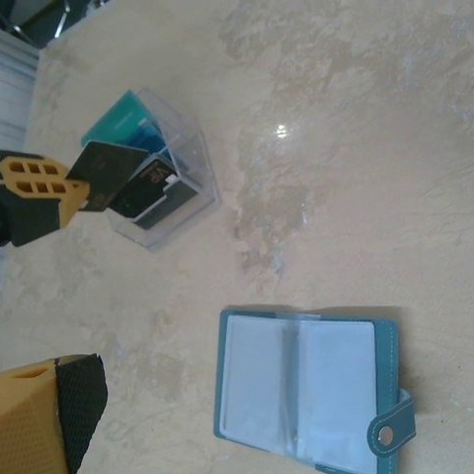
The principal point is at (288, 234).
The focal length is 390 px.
xyz of the dark credit card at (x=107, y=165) relative to the camera, in cm, axes x forward, y left, z up.

[31.7, 14.8, 5.7]

